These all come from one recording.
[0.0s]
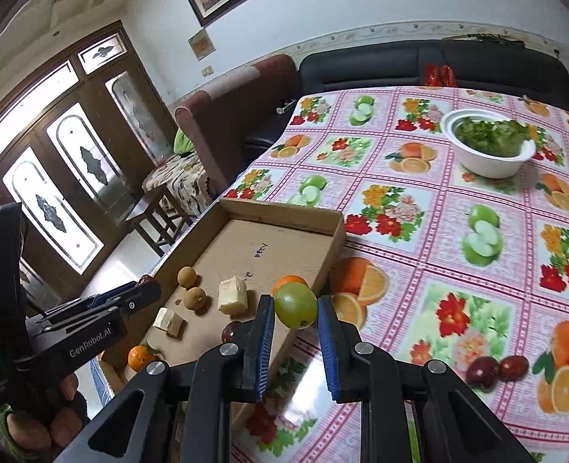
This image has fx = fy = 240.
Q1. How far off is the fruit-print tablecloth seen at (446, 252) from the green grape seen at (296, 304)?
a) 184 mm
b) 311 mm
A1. a)

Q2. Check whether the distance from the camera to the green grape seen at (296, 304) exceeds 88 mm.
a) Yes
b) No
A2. a)

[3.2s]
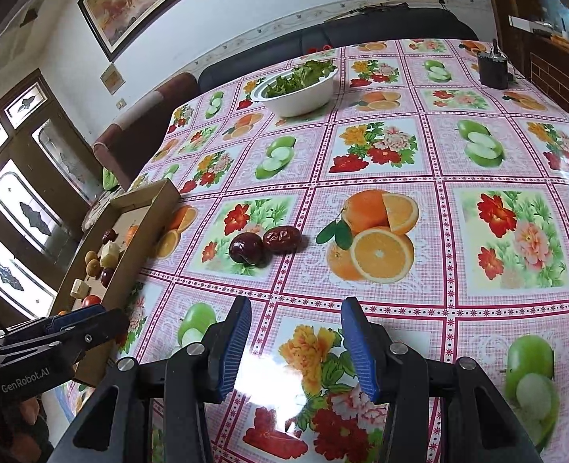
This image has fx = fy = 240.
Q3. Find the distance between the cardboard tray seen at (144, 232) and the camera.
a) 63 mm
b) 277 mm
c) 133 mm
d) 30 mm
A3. b)

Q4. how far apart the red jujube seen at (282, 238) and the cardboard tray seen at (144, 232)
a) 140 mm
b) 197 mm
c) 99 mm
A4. b)

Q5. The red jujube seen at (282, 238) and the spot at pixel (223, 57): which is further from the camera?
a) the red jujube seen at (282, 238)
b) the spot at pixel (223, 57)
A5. b)

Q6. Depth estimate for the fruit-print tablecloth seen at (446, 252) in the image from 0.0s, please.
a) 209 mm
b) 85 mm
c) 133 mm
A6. a)

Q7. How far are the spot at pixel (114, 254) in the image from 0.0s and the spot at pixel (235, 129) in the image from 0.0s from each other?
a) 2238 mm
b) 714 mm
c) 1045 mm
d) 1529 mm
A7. a)

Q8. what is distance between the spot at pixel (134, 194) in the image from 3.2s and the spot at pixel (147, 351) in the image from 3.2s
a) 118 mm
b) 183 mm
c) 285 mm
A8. c)

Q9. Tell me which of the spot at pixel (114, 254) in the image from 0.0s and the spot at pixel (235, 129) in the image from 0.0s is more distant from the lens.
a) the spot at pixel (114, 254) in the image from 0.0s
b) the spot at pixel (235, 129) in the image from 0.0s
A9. a)

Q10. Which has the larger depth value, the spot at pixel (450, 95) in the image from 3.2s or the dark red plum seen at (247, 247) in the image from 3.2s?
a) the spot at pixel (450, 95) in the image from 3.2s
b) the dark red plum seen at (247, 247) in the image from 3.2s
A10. a)

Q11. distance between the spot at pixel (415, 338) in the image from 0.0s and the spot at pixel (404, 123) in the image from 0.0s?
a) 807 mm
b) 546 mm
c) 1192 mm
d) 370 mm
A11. d)

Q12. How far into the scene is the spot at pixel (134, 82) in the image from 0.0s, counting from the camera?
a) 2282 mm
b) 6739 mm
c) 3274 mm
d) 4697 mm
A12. a)

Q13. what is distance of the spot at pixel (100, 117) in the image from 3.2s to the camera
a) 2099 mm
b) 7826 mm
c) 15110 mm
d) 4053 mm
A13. a)

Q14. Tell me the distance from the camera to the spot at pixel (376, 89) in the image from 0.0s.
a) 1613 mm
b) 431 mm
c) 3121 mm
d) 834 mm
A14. b)

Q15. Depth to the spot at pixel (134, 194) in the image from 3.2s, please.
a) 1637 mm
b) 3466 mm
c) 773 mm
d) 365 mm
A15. d)

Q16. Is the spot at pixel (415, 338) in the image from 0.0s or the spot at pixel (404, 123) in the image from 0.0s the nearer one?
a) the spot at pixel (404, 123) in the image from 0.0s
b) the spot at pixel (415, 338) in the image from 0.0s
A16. b)

